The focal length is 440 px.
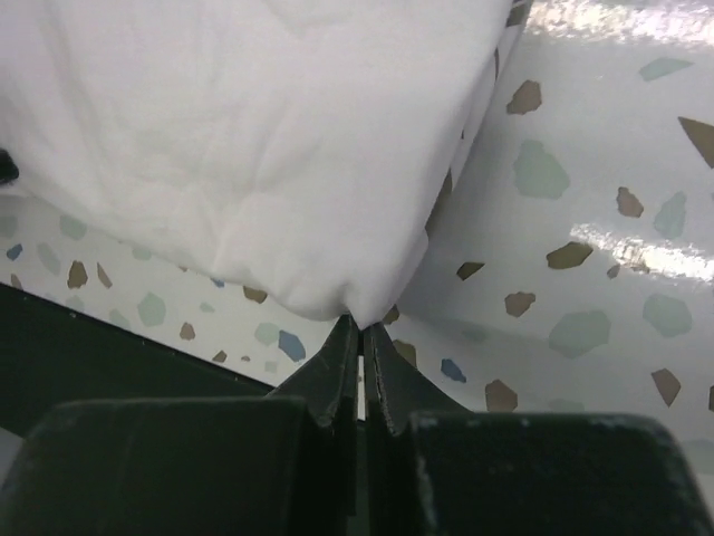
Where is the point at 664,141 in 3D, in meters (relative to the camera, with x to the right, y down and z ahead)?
(0.084, -0.038, 0.123)

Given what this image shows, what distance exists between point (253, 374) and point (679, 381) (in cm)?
16.9

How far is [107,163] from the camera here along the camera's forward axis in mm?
176

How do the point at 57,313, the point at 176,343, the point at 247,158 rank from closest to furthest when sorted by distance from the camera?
1. the point at 247,158
2. the point at 176,343
3. the point at 57,313

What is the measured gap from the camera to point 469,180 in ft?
0.475

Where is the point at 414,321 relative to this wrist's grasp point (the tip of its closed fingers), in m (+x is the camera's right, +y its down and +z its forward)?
(0.020, 0.000, 0.019)

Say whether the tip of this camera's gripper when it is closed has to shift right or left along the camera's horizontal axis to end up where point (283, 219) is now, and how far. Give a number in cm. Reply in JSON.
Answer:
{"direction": "left", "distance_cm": 2.6}

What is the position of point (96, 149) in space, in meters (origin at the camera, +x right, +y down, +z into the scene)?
(-0.109, -0.051, 0.176)

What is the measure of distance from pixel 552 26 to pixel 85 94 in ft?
0.555

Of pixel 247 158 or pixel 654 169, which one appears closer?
pixel 654 169

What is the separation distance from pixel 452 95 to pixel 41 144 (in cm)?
17.7

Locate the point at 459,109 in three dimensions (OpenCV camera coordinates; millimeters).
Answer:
(26, -46, 123)

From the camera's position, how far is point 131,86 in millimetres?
160

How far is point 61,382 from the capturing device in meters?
0.260

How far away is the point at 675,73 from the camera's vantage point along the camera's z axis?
0.117 m

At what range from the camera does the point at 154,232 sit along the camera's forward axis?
0.175 meters

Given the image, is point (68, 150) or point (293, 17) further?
point (68, 150)

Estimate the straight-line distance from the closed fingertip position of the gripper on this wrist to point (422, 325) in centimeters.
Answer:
3.0

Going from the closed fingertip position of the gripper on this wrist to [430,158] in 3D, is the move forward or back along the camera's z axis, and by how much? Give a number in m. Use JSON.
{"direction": "back", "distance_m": 0.022}

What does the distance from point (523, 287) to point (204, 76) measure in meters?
0.130

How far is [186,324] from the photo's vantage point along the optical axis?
0.211 m

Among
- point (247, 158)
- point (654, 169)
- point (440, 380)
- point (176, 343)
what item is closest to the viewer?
point (654, 169)

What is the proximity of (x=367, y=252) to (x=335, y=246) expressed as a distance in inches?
0.45

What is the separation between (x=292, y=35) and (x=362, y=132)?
39 mm

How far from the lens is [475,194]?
0.478ft

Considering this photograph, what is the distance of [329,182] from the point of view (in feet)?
0.458
